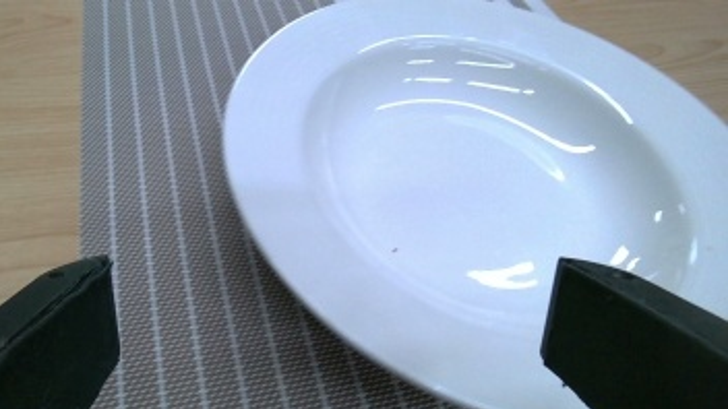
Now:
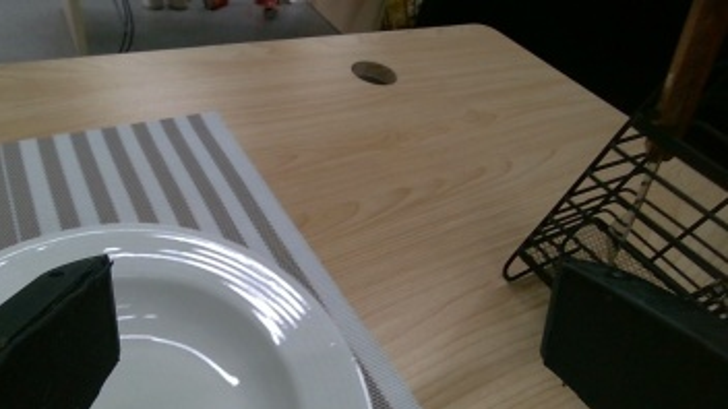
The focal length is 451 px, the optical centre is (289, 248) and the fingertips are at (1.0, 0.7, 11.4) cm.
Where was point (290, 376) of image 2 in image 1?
[658, 154]
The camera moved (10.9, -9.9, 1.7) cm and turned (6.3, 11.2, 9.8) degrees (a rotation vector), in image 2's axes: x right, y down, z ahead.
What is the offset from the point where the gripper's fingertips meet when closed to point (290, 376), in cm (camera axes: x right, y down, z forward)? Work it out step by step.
Same point in image 1: (658, 154)
Lens distortion: small
With the camera's turn undone = (658, 154) rotated by (-6.3, -11.2, -9.8) degrees = (511, 167)
Disparity in x = 511 - 290 = 221 px
Pixels from centre = 511 - 289 = 222 px
Depth = (focal length * move right - pixels from centre * move ahead) / disparity = (451 * 10.9 - 222 * 1.7) / 221 = (4915.9 - 377.4) / 221 = 4538.5 / 221 = 20.5 cm
Right of the camera = (x - centre x) * depth / focal length = (290 - 289) * 20.5 / 451 = 0.0 cm
Down from the camera = (y - centre y) * depth / focal length = (376 - 248) * 20.5 / 451 = 5.8 cm
From the fingertips = (right, down, depth) - fingertips = (0.0, 5.8, 20.5) - (1.0, 0.7, 11.4) = (-1.0, 5.1, 9.1) cm
Is that point where the fingertips would close? no
